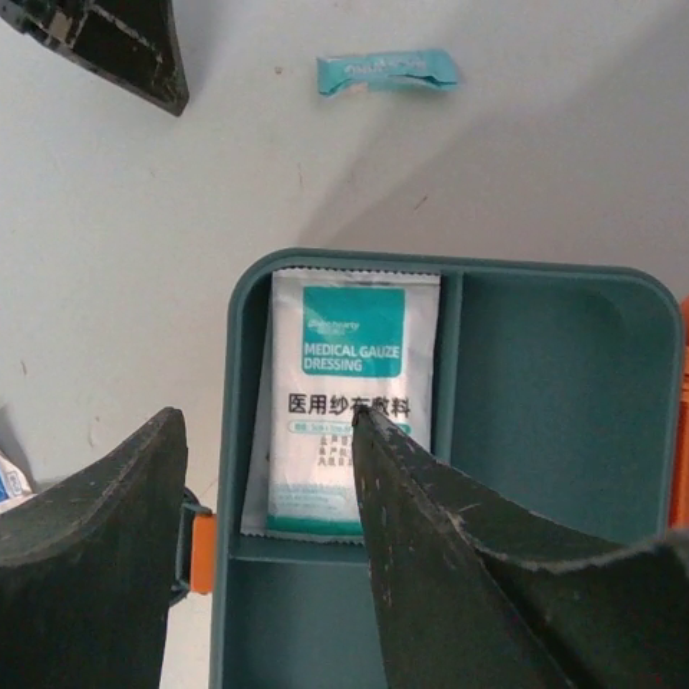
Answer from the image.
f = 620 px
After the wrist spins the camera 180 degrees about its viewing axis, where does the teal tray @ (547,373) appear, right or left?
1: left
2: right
1: left

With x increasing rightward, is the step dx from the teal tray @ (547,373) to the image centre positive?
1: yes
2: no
2: no

